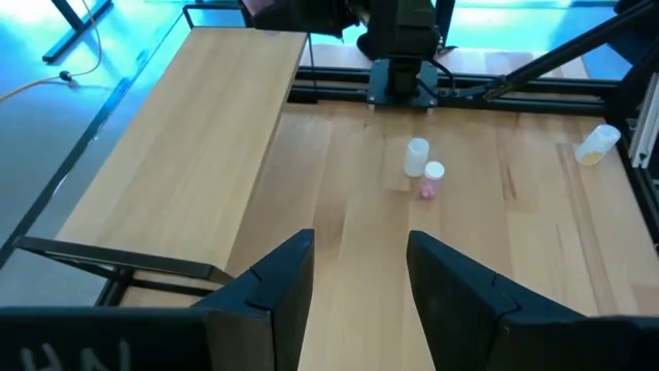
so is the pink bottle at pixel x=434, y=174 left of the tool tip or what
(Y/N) N
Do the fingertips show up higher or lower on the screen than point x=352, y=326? higher
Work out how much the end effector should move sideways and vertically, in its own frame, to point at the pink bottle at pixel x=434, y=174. right: 12.9 cm, then down: 8.4 cm
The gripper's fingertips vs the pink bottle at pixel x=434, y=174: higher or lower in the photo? lower
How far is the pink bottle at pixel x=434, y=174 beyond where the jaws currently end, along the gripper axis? 34.3 cm
